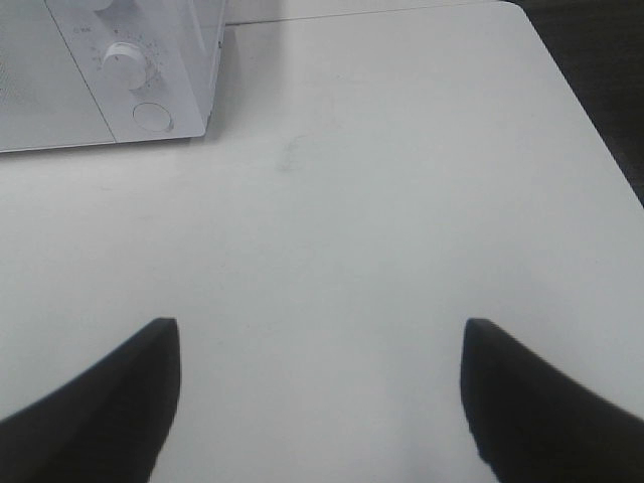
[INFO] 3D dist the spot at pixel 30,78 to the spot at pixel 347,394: 39.2 cm
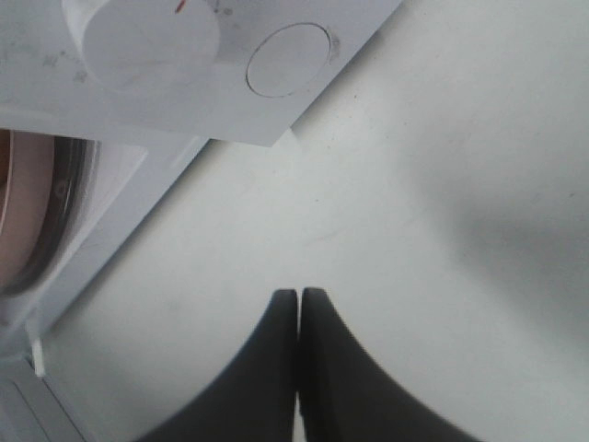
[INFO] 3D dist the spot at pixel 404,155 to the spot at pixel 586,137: 6.5 cm
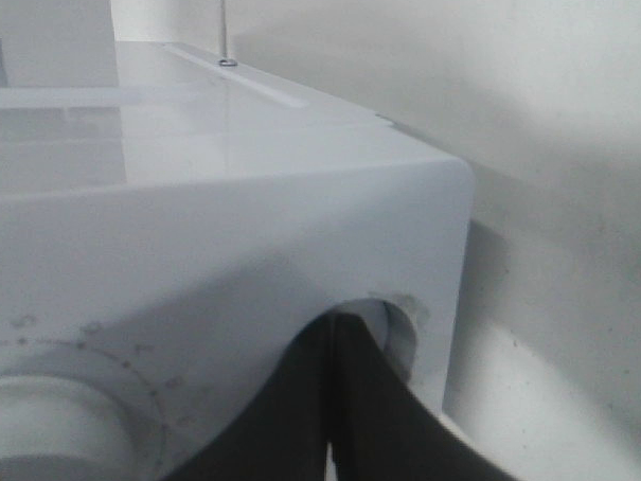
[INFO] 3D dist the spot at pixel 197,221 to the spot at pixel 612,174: 7.9 cm
